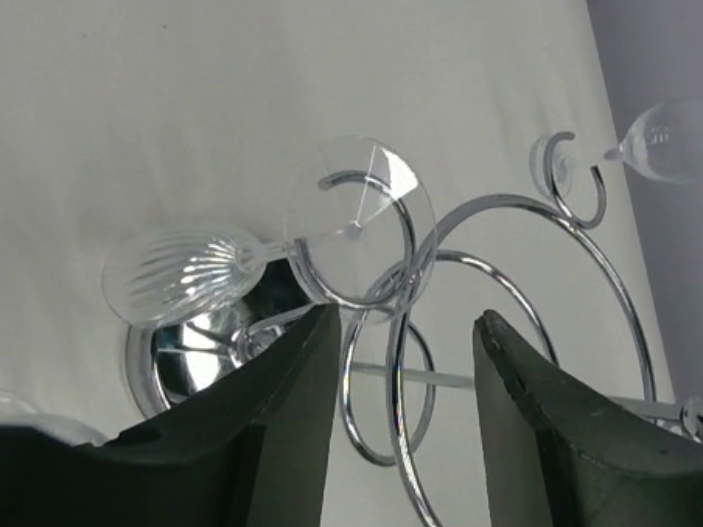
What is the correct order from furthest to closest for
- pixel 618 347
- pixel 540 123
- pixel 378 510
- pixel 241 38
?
1. pixel 618 347
2. pixel 540 123
3. pixel 378 510
4. pixel 241 38

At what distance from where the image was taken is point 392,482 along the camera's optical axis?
48.7cm

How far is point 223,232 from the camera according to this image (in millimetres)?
416

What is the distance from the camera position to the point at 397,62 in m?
0.52

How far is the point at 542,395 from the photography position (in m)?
0.09

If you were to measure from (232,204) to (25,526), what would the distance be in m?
0.40

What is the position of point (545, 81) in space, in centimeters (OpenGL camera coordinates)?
(21.2, 19.9, -64.5)

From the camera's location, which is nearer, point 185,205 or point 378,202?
point 378,202

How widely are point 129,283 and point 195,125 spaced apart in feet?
0.37

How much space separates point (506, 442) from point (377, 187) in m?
0.11

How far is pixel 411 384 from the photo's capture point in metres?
0.50

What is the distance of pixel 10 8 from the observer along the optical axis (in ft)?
1.16

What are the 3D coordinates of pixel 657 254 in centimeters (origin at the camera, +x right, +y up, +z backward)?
(41.8, 1.3, -79.8)

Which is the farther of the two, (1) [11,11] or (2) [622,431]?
(1) [11,11]

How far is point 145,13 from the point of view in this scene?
39.9 centimetres

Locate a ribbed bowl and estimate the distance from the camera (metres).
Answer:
(182, 275), 0.388 metres

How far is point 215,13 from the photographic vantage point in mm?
427

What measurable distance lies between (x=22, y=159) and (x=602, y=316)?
1.919ft
